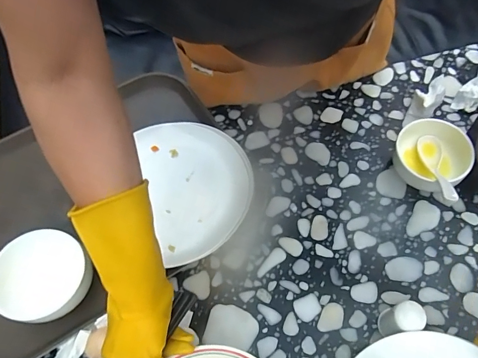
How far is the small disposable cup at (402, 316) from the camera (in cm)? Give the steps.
Edge pixels: (377, 321), (425, 313)
Physical size ~ 6.3 cm
Size in the image = sqrt((425 - 377)**2 + (321 - 313)**2) = 49 px
Focal length ~ 370 px
Depth = focal length * physical size / size in the image = 370 * 6.3 / 49 = 47.6 cm
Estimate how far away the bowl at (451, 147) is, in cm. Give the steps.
Edge pixels: (393, 157), (474, 157)
Physical size ~ 12.9 cm
Size in the image = 474 - 393 = 81 px
Depth = focal length * physical size / size in the image = 370 * 12.9 / 81 = 58.9 cm
